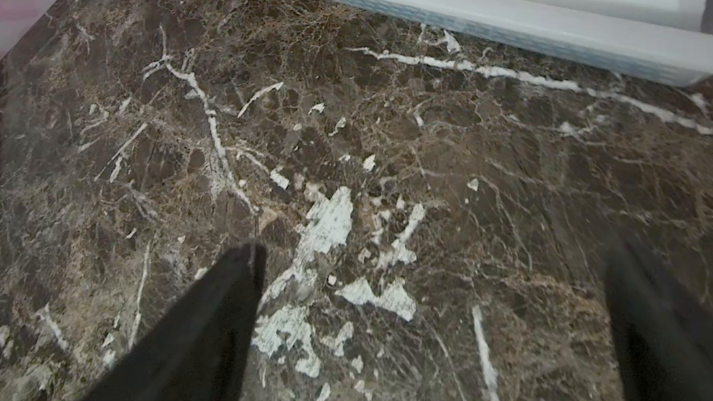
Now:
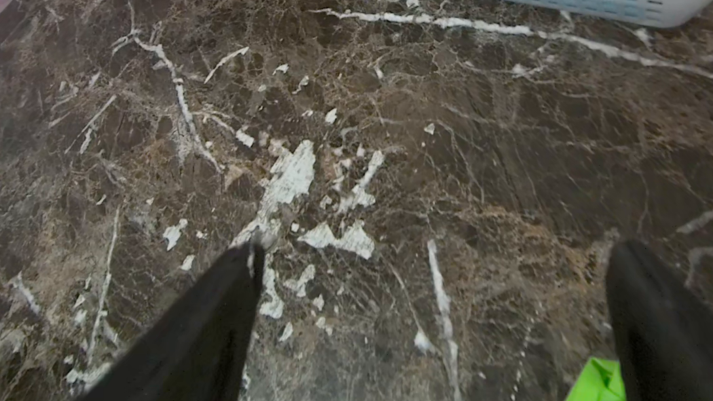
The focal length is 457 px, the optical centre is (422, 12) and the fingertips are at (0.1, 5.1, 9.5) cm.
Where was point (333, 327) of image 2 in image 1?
[373, 392]
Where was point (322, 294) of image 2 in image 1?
[361, 355]
